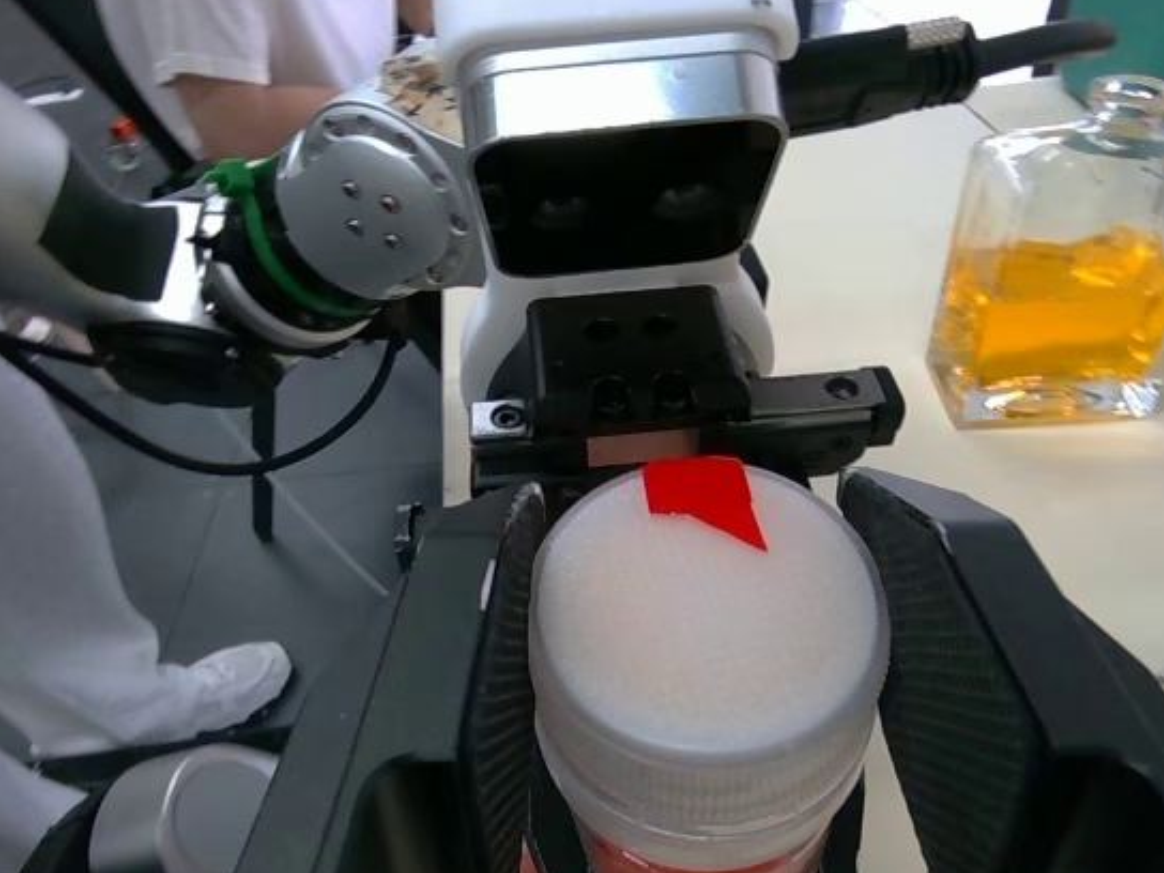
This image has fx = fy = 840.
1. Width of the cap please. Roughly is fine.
I'd put it at 0.03 m.
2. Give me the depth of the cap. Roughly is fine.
The depth is 0.08 m.
